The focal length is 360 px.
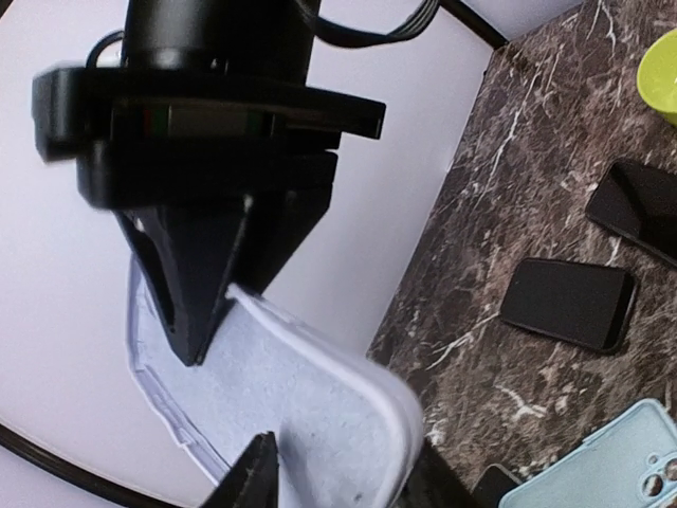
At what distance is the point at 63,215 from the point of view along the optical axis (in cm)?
48.4

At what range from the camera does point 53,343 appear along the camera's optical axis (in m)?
0.485

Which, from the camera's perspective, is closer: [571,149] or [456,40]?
[571,149]

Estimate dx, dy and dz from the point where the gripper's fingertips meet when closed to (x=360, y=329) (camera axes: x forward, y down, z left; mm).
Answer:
(536, 76, -50)

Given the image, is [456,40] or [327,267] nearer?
[327,267]

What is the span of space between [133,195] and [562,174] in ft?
1.442

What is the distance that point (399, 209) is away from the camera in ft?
2.093

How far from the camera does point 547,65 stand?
0.457 metres

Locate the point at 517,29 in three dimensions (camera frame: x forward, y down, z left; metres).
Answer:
(0.623, -0.502, -0.416)

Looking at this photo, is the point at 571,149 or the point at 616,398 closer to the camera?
the point at 616,398

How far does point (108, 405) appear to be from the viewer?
51.5 centimetres

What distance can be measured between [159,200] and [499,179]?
49.8cm

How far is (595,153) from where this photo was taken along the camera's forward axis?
322 millimetres

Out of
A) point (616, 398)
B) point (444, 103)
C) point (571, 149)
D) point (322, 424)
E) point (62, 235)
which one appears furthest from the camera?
point (444, 103)

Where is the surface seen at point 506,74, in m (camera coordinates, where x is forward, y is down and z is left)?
(0.567, -0.338, -0.329)

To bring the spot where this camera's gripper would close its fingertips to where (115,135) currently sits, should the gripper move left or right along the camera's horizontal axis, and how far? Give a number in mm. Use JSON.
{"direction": "left", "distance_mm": 46}

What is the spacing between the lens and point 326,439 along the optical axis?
0.286 ft

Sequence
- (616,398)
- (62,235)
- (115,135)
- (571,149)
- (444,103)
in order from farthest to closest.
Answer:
(444,103) > (62,235) > (571,149) > (616,398) > (115,135)

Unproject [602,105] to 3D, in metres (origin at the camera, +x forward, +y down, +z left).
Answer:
(0.327, -0.181, -0.329)

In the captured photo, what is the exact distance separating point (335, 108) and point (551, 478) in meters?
0.296

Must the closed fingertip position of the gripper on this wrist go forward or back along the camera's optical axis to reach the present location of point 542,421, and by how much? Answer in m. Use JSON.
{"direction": "forward", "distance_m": 0.166}

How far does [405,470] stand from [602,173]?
38.2cm

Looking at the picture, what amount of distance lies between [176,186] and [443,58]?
0.751 metres

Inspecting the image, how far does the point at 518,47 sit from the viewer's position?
559mm

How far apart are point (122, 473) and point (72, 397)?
17.5cm

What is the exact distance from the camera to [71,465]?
487 mm

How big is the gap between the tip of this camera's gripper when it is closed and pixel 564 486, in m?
0.235
